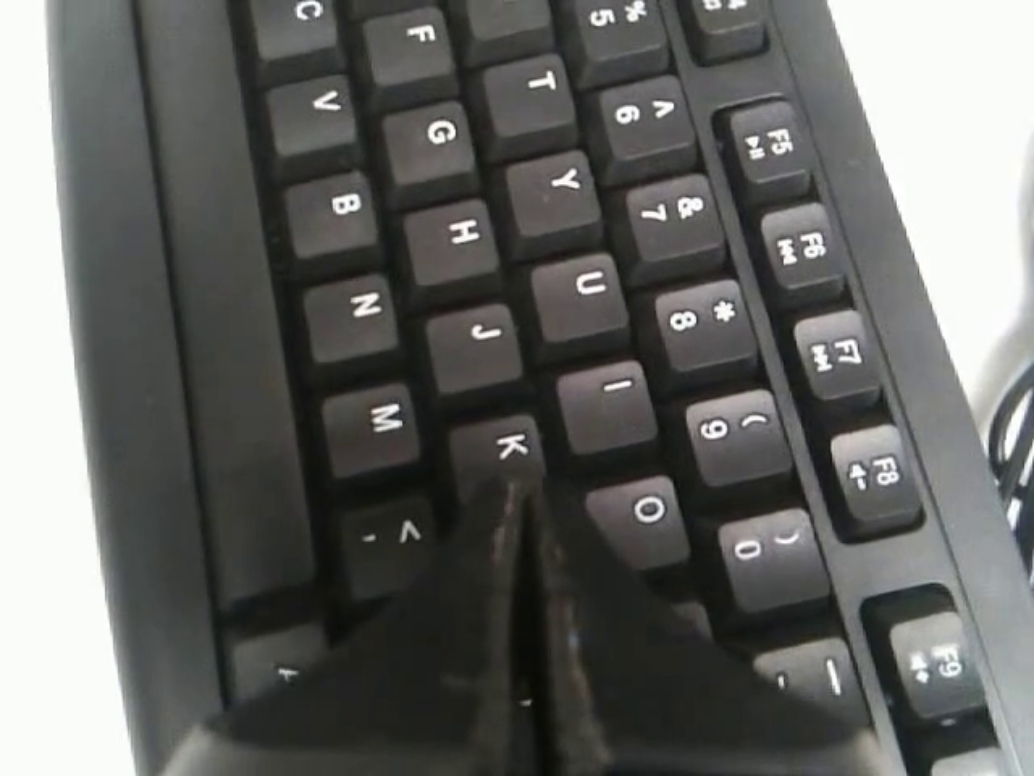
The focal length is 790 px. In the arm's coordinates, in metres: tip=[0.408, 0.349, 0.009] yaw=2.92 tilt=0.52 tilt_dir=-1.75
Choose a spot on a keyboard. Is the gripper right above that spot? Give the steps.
Keyboard: at (407, 251)
Going straight down, the gripper lands at: (525, 574)
Offset right in the picture ≈ -0.020 m
Offset up in the picture ≈ 0.054 m
Picture right, in the arm's axes = (cos(yaw), sin(yaw)) = (cos(2.92), sin(2.92)) = (-0.976, 0.220)
Picture up, in the arm's axes = (-sin(yaw), cos(yaw)) = (-0.220, -0.976)
Move = offset right · picture right + offset up · picture up = -0.020 · (-0.976, 0.220) + 0.054 · (-0.220, -0.976) = (0.008, -0.057) m
Target = tip + move = (0.408, 0.349) + (0.008, -0.057) = (0.416, 0.292) m
Distance to move = √(0.008² + (-0.057)²) = 0.058 m
Lined up (within 0.02 m)? 0.058 ≥ 0.02, so no
